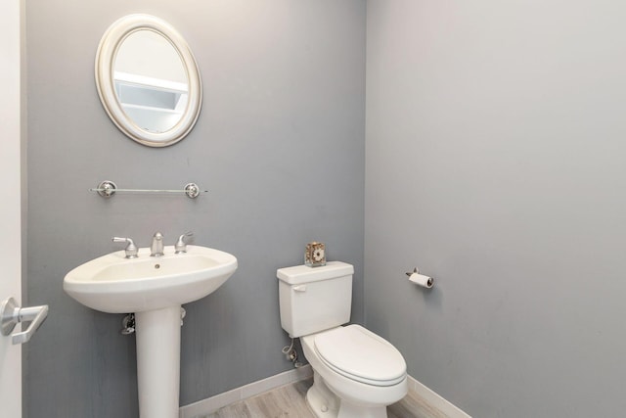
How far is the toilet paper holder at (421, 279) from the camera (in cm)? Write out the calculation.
Endpoints: (406, 272), (432, 287)
True span ~ 15.9 cm
Span in pixels = sqrt((432 - 406)**2 + (287 - 272)**2) = 30 px
Focal length ~ 280 px
Distance = focal length * true span / span in pixels = 280 * 15.9 / 30 = 148.4 cm
